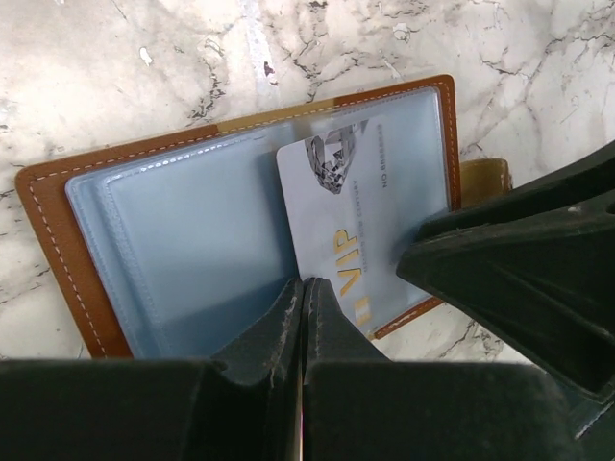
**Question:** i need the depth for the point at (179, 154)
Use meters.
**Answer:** About 0.125 m.

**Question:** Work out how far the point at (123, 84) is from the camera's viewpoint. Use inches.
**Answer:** About 4.9 in.

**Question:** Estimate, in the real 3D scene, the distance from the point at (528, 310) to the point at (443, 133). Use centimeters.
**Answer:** About 8.0 cm.

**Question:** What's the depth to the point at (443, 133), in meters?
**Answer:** About 0.175 m.

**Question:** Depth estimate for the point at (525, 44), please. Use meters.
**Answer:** About 0.202 m.

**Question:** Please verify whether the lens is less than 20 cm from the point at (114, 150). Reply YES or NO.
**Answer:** YES.

